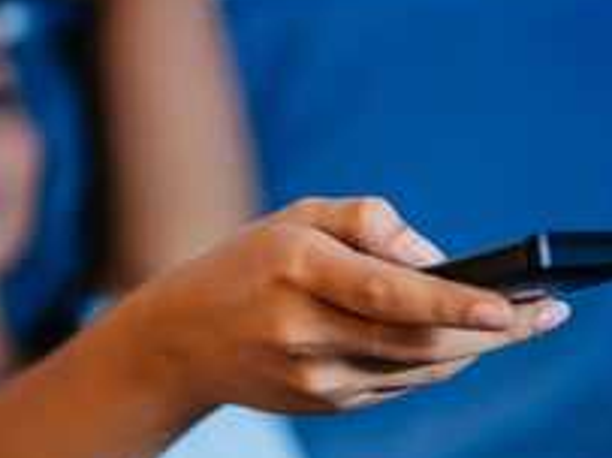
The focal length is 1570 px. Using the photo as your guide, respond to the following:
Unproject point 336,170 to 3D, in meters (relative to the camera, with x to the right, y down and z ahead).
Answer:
(0.02, -0.05, 1.26)

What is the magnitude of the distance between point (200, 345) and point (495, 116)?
737 millimetres

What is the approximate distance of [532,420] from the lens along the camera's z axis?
1258 mm

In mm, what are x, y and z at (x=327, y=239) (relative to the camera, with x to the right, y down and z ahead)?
(7, 4, 535)

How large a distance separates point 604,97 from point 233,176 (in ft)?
1.11

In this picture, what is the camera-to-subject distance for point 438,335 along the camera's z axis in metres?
0.52

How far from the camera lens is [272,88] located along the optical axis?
4.29 ft

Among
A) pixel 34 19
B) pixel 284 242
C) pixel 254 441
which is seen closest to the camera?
pixel 284 242

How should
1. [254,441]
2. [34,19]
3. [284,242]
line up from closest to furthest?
[284,242]
[254,441]
[34,19]

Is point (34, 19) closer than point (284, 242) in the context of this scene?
No

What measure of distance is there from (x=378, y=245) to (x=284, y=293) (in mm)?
41

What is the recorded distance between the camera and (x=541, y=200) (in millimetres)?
1274

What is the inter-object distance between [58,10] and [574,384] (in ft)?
1.71

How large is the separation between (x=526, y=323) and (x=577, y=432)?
2.60 ft

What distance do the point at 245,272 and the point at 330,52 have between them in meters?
0.77

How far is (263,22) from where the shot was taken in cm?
133

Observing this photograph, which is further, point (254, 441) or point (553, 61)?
point (553, 61)

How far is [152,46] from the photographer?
1210 mm

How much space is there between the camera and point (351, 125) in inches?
50.1

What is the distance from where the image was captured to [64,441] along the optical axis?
645 millimetres

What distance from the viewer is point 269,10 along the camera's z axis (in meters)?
1.34

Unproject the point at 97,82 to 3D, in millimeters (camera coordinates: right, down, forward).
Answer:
(-168, -118, 1265)

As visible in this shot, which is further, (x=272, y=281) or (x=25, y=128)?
(x=25, y=128)
